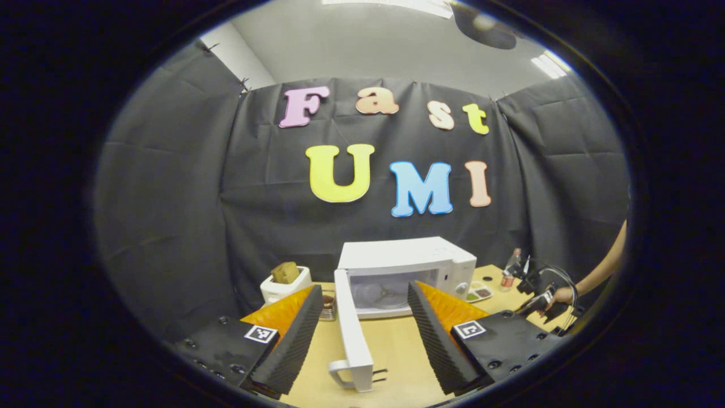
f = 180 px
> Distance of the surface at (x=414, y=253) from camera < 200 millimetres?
no
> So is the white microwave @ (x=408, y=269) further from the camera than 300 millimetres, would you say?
yes
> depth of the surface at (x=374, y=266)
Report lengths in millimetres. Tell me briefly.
Close to 487 millimetres.
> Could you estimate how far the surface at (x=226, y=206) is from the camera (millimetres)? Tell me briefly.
Close to 775 millimetres.
